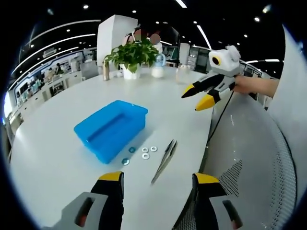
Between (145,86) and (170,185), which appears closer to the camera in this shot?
(170,185)

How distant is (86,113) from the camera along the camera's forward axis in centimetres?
32.5

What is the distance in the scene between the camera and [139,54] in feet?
1.79

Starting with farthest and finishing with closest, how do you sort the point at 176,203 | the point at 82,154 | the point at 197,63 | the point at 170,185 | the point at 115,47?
1. the point at 197,63
2. the point at 115,47
3. the point at 82,154
4. the point at 170,185
5. the point at 176,203

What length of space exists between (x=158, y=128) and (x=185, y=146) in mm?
95

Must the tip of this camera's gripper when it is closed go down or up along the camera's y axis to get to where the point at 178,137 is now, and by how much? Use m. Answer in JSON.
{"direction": "up", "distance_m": 0.025}

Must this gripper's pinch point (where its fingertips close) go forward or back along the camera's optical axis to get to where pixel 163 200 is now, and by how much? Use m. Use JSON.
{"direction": "forward", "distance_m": 0.028}

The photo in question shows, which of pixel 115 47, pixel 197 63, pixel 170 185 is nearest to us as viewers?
pixel 170 185

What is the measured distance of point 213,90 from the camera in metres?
0.21

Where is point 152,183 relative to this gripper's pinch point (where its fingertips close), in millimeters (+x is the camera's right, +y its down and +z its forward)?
(-16, 53, 52)

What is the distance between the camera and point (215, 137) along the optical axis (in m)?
0.28

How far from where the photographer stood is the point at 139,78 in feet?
2.37

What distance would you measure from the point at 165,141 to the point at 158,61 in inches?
26.49

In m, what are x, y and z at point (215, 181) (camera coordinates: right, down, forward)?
(0.056, 0.057, 0.078)

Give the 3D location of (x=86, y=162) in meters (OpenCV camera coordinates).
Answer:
(-0.169, 0.088, 0.179)

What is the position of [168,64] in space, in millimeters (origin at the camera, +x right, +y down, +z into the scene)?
(248, -1632, 2395)

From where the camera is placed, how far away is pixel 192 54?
4.34 m

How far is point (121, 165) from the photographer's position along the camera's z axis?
190 millimetres

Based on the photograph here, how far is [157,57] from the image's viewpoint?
65.2cm

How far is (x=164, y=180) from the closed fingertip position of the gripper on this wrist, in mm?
77

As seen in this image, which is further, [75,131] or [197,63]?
[197,63]

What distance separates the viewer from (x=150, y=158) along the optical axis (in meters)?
0.21

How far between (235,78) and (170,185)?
11.65 inches

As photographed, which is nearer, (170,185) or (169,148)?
(170,185)

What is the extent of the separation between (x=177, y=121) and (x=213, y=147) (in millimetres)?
139

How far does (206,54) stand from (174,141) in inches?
232.77

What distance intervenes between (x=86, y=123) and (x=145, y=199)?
22.4 centimetres
